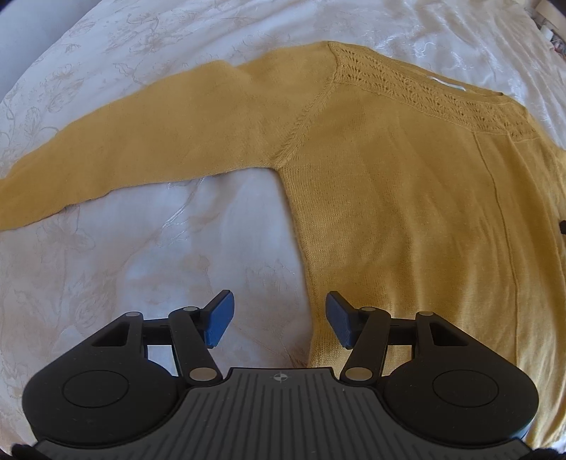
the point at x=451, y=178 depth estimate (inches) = 8
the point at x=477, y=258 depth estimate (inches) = 7
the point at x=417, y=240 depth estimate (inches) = 8
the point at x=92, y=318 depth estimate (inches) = 7
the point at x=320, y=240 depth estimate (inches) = 8
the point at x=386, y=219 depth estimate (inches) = 8
